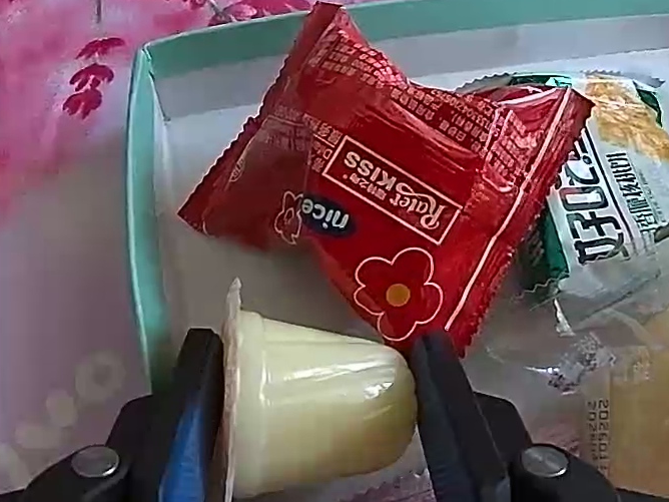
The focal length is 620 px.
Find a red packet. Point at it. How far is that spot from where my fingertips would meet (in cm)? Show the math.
Where the fingertips would meet: at (311, 351), depth ≈ 13.1 cm
Red packet: at (413, 190), depth ≈ 12.1 cm
Forward = object depth - fingertip depth = 12.1 - 13.1 = -1.0 cm
Right of the fingertips ≈ 2.0 cm
Down from the fingertips ≈ -3.5 cm
Distance = √(forward² + right² + down²) = √((-1.0)² + 2.0² + (-3.5)²) = 4.2 cm
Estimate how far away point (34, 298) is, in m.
0.151
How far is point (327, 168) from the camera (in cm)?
12.3
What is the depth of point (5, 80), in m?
0.189
